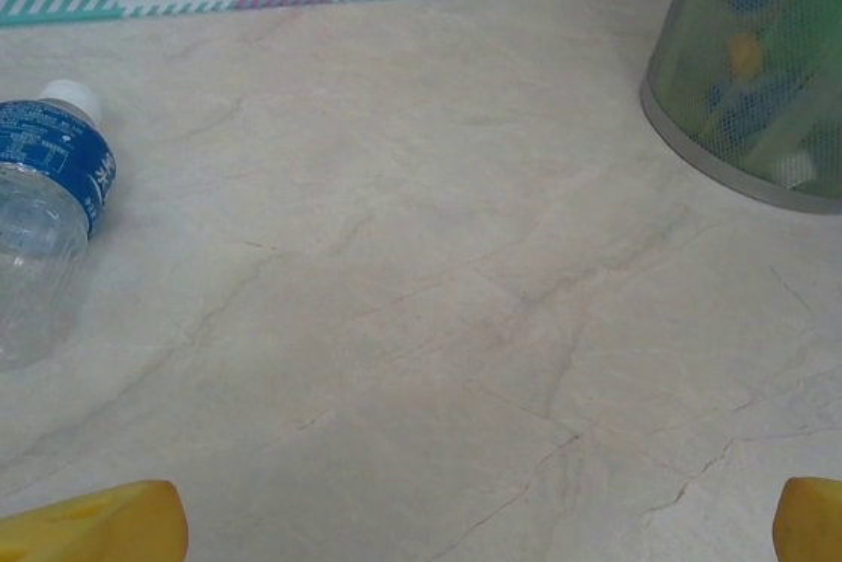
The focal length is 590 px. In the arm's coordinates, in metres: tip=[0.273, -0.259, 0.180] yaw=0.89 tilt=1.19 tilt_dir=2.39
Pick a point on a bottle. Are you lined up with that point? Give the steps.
Bottle: at (57, 169)
Spot straight below the gripper: below the picture
Error right in the picture: about -0.175 m
Error up in the picture: about 0.185 m
Picture right, in the arm's axes = (cos(yaw), sin(yaw)) = (cos(0.89), sin(0.89)) = (0.629, 0.777)
Picture up, in the arm's axes = (-sin(yaw), cos(yaw)) = (-0.777, 0.629)
Move = error right * picture right + error up * picture up = -0.175 * (0.629, 0.777) + 0.185 * (-0.777, 0.629) = (-0.254, -0.020) m
Target = tip + move = (0.273, -0.259) + (-0.254, -0.020) = (0.019, -0.279) m
Distance to move = sqrt((-0.254)^2 + (-0.020)^2) = 0.255 m
Lined up (within 0.02 m)? 0.255 >= 0.02, so no
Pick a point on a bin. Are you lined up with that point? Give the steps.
Bin: at (805, 77)
Spot straight below the gripper: below the picture
Error right in the picture: about 0.215 m
Error up in the picture: about 0.299 m
Picture right, in the arm's axes = (cos(yaw), sin(yaw)) = (cos(0.89), sin(0.89)) = (0.629, 0.777)
Picture up, in the arm's axes = (-sin(yaw), cos(yaw)) = (-0.777, 0.629)
Move = error right * picture right + error up * picture up = 0.215 * (0.629, 0.777) + 0.299 * (-0.777, 0.629) = (-0.097, 0.355) m
Target = tip + move = (0.273, -0.259) + (-0.097, 0.355) = (0.176, 0.096) m
Distance to move = sqrt((-0.097)^2 + 0.355^2) = 0.368 m
Lined up (within 0.02 m)? 0.368 >= 0.02, so no
